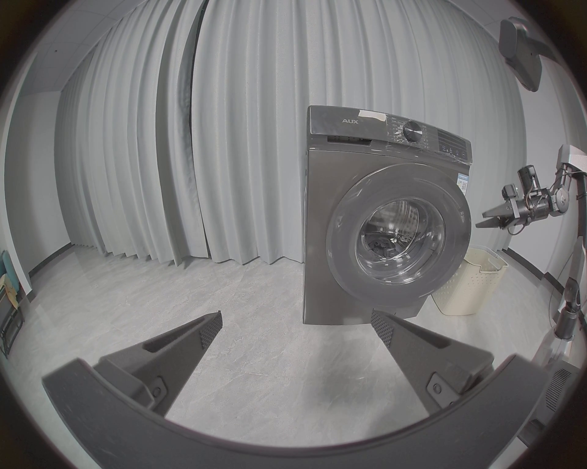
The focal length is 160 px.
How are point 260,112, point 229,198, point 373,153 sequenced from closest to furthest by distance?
point 373,153 → point 260,112 → point 229,198

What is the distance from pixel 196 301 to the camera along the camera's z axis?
799 millimetres

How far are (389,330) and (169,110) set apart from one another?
1.343 metres

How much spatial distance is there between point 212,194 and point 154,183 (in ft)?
1.322

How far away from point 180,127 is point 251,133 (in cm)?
46.6

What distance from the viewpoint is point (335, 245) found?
0.459 m

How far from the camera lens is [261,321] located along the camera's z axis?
28.03 inches

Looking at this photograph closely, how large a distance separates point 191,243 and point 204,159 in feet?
2.090

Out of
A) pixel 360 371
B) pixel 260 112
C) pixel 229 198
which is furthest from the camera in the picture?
pixel 229 198

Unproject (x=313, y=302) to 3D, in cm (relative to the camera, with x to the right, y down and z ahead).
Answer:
(8.8, 27.7, 60.4)

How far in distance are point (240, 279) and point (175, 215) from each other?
0.656m

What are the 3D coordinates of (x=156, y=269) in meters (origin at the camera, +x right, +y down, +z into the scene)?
(-1.117, 0.297, 1.045)

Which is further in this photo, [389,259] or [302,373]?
[389,259]

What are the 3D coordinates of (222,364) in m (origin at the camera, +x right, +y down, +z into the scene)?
(-0.278, 0.526, 0.494)

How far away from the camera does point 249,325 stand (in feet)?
2.247

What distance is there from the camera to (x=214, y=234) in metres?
1.070

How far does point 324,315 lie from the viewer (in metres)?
0.636

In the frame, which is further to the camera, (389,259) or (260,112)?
(260,112)

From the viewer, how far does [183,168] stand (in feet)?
2.821

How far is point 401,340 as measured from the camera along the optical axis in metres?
0.062

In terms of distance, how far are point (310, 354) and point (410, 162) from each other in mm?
776

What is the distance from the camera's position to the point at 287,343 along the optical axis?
23.79 inches

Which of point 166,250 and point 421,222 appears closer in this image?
point 421,222
